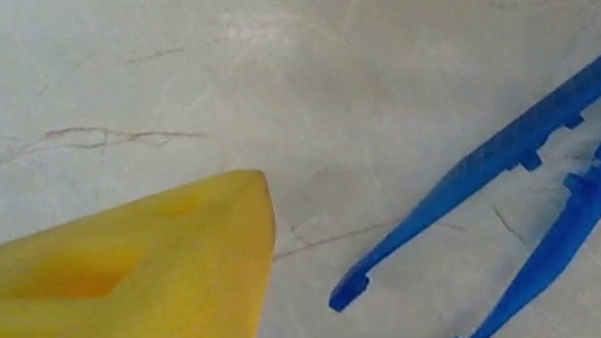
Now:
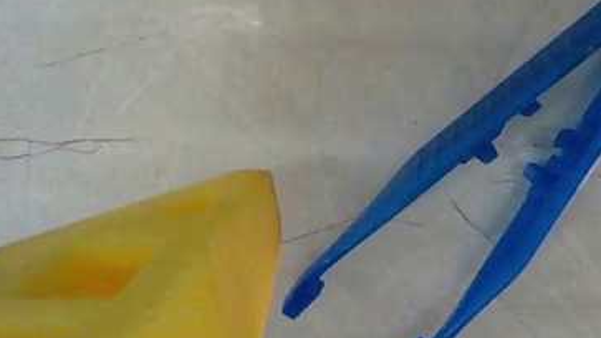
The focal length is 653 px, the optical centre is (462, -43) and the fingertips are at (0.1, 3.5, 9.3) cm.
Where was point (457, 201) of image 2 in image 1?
[499, 207]
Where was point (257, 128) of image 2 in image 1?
[316, 129]
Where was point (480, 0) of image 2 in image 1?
[531, 19]
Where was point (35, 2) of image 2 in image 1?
[122, 3]
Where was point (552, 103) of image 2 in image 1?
[594, 117]
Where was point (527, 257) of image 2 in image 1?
[562, 264]
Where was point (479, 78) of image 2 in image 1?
[526, 91]
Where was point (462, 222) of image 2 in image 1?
[503, 227]
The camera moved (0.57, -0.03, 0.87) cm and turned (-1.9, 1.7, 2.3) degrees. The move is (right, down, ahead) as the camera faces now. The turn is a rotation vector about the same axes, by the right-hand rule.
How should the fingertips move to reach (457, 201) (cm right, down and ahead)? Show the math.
Same point in image 1: (499, 207)
Lens distortion: small
Corrected for the turn = (499, 207) rotated by (1.9, -1.7, -2.3) degrees = (489, 181)
Shift in x = 489 - 457 = 32 px
Pixels from centre = 489 - 462 = 27 px
Depth = (focal length × move right - pixels from centre × move ahead) / shift = (653 × 0.57 - 27 × 0.87) / 32 = (372.21 - 23.49) / 32 = 348.72 / 32 = 10.9 cm
Right of the camera = (x - centre x) × depth / focal length = (457 - 462) × 10.9 / 653 = -0.1 cm
Down from the camera = (y - centre y) × depth / focal length = (201 - (-43)) × 10.9 / 653 = 4.1 cm
From the fingertips = (right, down, depth) - fingertips = (-0.1, 4.1, 10.9) - (0.1, 3.5, 9.3) = (-0.2, 0.6, 1.6) cm
Would the fingertips close on that exact spot? maybe
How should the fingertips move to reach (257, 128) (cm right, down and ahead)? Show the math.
Same point in image 1: (316, 129)
Lens distortion: small
Corrected for the turn = (316, 129) rotated by (1.9, -1.7, -2.3) degrees = (303, 113)
Shift in x = 303 - 257 = 46 px
Pixels from centre = 303 - 462 = -159 px
Depth = (focal length × move right - pixels from centre × move ahead) / shift = (653 × 0.57 - (-159) × 0.87) / 46 = (372.21 - (-138.33)) / 46 = 510.54 / 46 = 11.1 cm
Right of the camera = (x - centre x) × depth / focal length = (257 - 462) × 11.1 / 653 = -3.5 cm
Down from the camera = (y - centre y) × depth / focal length = (128 - (-43)) × 11.1 / 653 = 2.9 cm
From the fingertips = (right, down, depth) - fingertips = (-3.5, 2.9, 11.1) - (0.1, 3.5, 9.3) = (-3.6, -0.6, 1.8) cm
Would the fingertips close on that exact spot? no
